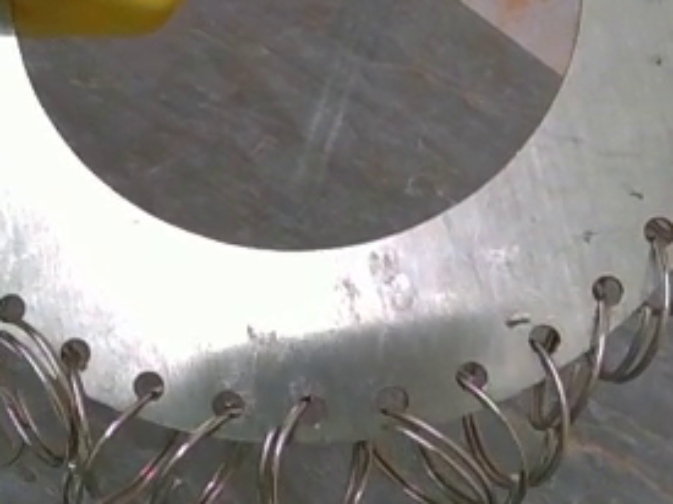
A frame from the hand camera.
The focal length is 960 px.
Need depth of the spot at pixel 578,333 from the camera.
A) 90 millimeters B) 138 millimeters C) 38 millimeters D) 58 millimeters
B) 138 millimeters
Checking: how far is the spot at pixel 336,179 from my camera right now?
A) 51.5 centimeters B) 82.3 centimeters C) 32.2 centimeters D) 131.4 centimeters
A) 51.5 centimeters
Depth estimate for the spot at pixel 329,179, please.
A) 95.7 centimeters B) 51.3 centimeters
B) 51.3 centimeters
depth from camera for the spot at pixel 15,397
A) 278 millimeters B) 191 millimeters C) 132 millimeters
C) 132 millimeters
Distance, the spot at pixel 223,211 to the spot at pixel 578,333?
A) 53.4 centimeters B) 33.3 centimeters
B) 33.3 centimeters
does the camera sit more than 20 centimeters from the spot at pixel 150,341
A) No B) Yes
A) No
